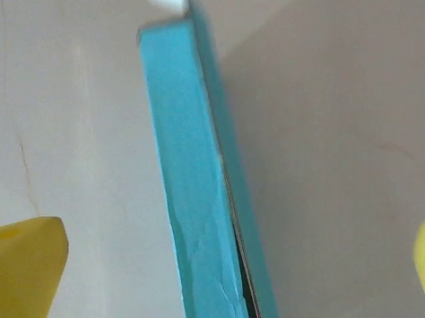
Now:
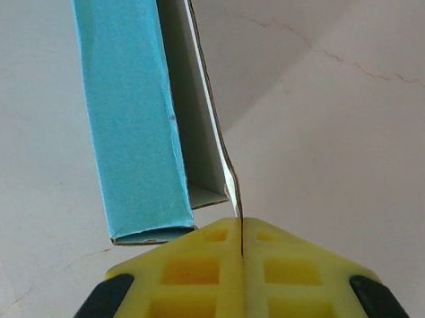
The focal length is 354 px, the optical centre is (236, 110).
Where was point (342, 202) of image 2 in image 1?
out of view
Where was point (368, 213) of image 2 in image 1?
out of view
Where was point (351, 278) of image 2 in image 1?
on the gripper
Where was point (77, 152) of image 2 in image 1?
hidden
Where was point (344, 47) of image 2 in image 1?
out of view
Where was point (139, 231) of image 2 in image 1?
out of view
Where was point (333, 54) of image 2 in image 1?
out of view
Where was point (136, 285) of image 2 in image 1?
on the gripper
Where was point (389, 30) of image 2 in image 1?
out of view
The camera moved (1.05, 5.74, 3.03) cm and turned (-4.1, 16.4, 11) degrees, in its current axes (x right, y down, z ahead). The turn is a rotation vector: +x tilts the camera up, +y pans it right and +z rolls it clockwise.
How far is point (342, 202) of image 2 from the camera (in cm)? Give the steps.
In image 1: out of view, so can't triangulate
Depth by eye ≈ 26.5 cm
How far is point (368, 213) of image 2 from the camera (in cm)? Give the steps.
In image 1: out of view, so can't triangulate
Depth by eye ≈ 26.9 cm
